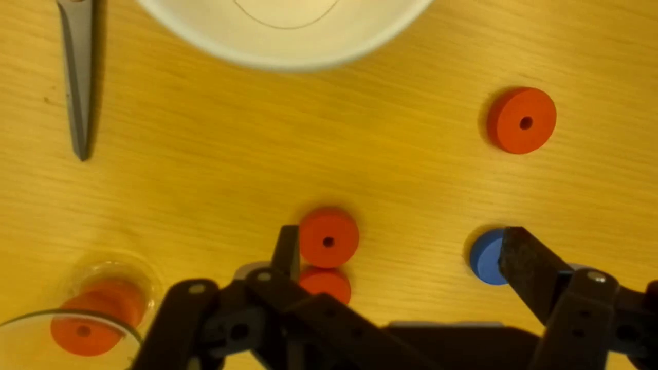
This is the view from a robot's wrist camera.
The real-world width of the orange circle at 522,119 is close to 38 mm.
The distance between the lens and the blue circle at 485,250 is 236 mm.
